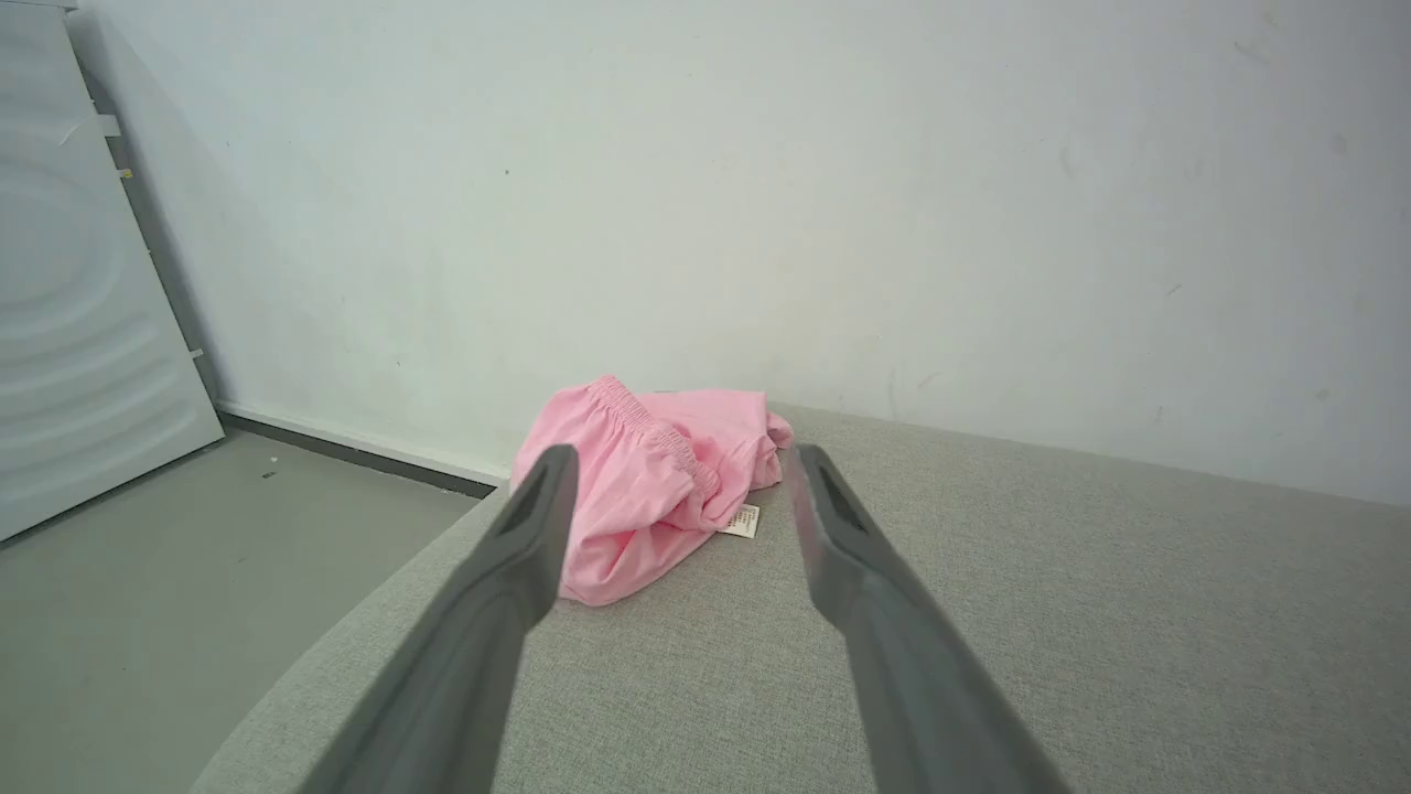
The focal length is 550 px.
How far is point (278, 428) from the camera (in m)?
1.211
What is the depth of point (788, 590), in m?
0.305
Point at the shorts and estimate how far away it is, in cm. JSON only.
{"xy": [652, 484], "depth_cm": 30.6}
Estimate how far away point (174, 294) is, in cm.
108.4
